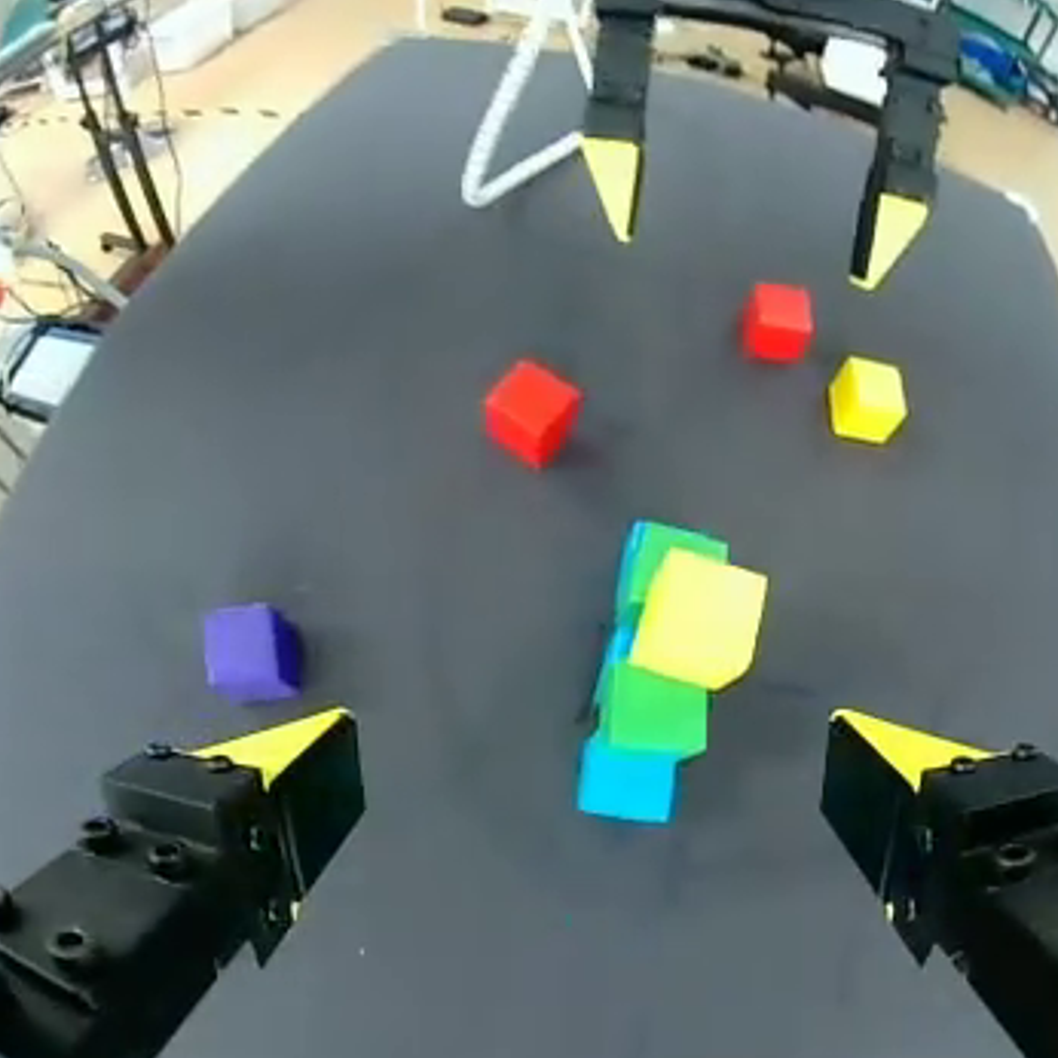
[request] Seen from in front of a backlit sign showing this photo, does the red cube located at (530, 408) appear to the left or right of the yellow cube located at (701, 610)?
[reply] Left
[request] To line the red cube located at (530, 408) up vertically with the yellow cube located at (701, 610) in the picture, must the red cube located at (530, 408) slide to the right?
[reply] Yes
[request] If I put my fingers on the left side of the green cube located at (652, 713), from the camera's view, are they between the green cube located at (652, 713) and the purple cube located at (252, 652)?
[reply] Yes
[request] If I flick the purple cube located at (252, 652) sideways toward whichever left-or-right border of the image is farthest, does it go right or left?
[reply] Right
[request] If each object's y is its pixel distance from the top edge of the image, which is farther from zero, the red cube located at (530, 408) or the yellow cube located at (701, 610)?
[reply] The yellow cube
